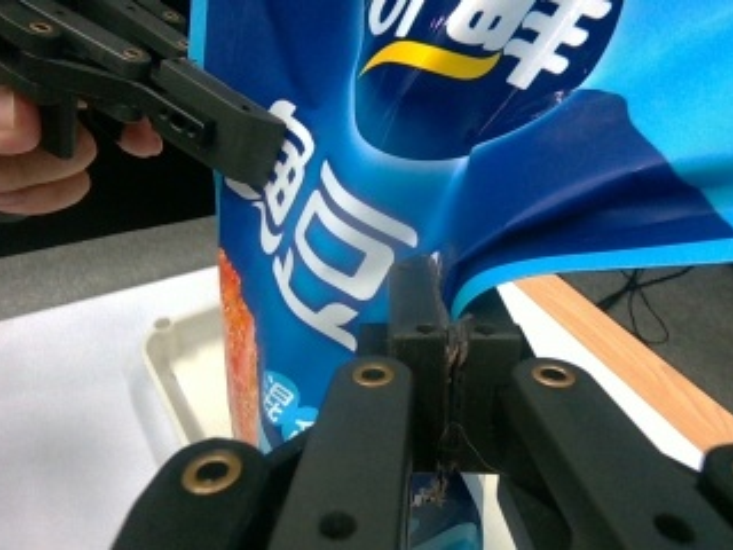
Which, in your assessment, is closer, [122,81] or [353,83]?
[353,83]

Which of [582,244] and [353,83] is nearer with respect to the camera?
[582,244]

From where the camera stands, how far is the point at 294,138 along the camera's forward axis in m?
0.134

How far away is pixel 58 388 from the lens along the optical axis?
39.9 cm

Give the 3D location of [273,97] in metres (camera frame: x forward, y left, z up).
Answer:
(0.138, 0.025, 0.049)

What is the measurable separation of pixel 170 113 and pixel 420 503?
12.7 cm

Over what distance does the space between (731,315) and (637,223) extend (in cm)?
176.1

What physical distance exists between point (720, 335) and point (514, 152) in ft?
5.436

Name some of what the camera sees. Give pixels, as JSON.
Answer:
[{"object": "film", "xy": [507, 198]}]

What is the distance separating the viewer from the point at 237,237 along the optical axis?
16.9cm

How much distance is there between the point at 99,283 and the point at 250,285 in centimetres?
145.2

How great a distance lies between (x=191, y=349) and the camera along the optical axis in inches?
16.80

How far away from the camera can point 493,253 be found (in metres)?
0.091

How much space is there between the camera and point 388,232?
0.115m

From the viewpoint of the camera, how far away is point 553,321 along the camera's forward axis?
1.599ft

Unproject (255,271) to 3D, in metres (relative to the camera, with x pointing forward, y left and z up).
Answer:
(0.165, 0.036, 0.001)

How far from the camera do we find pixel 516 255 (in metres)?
0.088

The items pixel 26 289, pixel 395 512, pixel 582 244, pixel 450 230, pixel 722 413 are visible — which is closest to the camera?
pixel 395 512
